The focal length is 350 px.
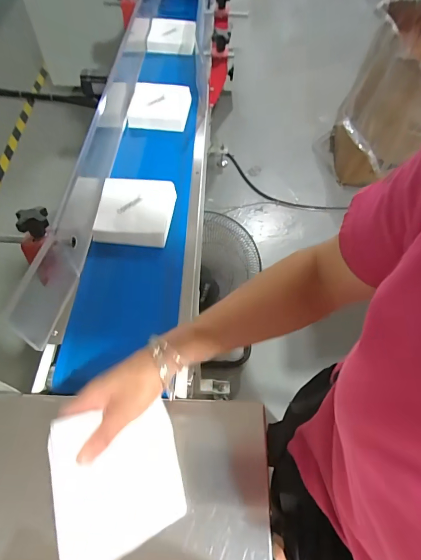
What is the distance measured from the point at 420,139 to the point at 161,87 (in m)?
1.204

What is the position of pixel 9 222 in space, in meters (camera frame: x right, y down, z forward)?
(-1.022, -0.292, 1.766)

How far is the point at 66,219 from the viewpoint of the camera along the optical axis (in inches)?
19.71

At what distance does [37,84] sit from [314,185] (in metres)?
1.847

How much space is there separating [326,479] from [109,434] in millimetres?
224

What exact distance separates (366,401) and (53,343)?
0.411 metres

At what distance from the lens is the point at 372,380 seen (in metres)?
0.211

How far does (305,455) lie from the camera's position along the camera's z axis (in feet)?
1.336

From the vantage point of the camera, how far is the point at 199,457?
35.34 inches

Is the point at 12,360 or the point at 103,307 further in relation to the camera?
the point at 12,360

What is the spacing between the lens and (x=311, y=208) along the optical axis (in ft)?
5.888

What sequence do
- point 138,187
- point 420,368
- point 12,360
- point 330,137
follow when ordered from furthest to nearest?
point 330,137
point 12,360
point 138,187
point 420,368

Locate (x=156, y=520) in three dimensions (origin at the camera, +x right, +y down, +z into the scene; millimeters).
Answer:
(-51, 225, 324)

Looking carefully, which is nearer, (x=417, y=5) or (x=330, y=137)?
(x=417, y=5)

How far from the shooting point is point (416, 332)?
18.9 cm

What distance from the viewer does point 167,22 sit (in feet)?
2.943

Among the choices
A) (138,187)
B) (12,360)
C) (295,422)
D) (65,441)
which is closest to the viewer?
(65,441)

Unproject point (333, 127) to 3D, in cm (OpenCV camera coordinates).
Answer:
(70.9, -87.7, 199.5)

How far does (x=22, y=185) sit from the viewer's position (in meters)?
1.912

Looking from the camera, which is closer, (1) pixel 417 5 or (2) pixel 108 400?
(2) pixel 108 400

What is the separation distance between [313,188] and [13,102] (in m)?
2.006

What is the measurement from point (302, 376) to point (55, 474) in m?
1.119

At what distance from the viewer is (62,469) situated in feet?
0.979
